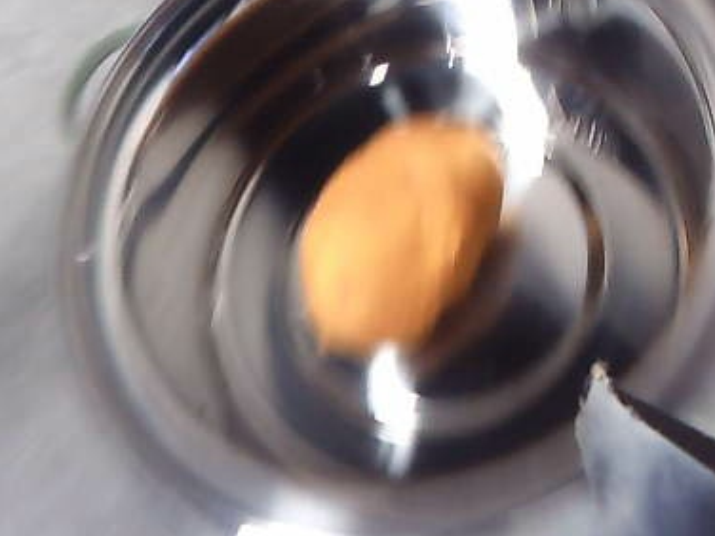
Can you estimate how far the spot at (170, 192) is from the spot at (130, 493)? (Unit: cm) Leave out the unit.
16
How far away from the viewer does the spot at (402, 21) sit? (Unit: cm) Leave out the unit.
34
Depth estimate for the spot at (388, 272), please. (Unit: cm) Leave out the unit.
30
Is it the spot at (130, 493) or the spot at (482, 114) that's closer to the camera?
spot at (482, 114)
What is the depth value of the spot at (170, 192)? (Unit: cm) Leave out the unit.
33
